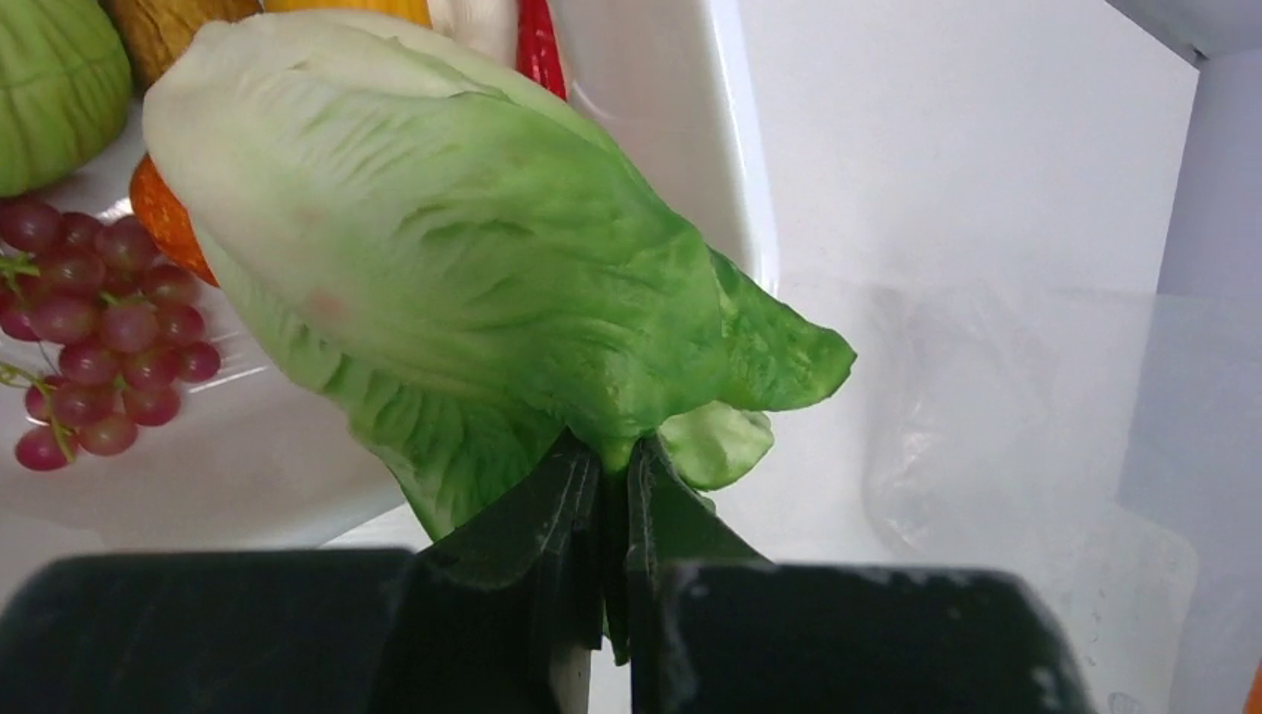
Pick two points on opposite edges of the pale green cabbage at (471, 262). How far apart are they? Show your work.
Actual span ≈ 8.0 cm
Opposite edges: (343, 410), (592, 124)
Apparent span = √((592 - 343)² + (410 - 124)²) = 379 px
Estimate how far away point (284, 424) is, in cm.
29.8
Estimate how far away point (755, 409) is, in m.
0.14
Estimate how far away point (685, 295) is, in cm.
12.4
